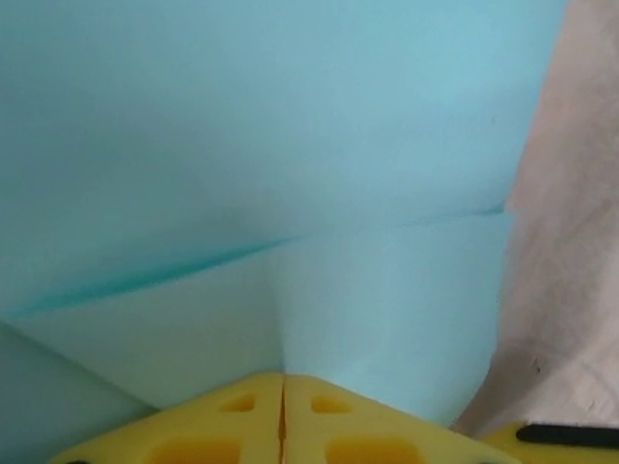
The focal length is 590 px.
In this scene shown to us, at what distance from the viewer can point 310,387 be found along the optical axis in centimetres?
8.6

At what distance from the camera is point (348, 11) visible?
73 mm

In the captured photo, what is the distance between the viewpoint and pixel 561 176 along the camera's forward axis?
138 mm

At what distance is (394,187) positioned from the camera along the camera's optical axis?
9.5 centimetres

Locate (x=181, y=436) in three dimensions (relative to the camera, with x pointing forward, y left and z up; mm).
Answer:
(73, 16, -25)

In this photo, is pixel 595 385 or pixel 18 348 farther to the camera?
pixel 595 385

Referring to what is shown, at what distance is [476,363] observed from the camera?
0.143m

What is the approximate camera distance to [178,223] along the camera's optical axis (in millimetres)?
69

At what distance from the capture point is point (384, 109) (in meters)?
0.086

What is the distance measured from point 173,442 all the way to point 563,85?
10.1cm

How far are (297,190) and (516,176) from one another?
0.062 metres

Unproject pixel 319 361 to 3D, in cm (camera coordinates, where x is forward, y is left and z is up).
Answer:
(9.9, -0.2, -2.1)

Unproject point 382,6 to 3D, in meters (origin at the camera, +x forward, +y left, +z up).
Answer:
(0.077, -0.010, 0.030)

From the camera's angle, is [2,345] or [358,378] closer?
[2,345]

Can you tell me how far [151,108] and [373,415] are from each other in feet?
0.157

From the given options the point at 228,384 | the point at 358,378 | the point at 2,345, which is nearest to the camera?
the point at 2,345

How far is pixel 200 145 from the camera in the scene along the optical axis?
0.067 m

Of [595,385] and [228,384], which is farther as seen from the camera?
[595,385]

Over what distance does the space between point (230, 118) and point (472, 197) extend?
61 mm

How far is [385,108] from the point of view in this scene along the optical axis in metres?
0.086

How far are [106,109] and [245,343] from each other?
4.1 cm

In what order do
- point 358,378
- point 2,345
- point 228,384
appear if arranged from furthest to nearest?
point 358,378 → point 228,384 → point 2,345
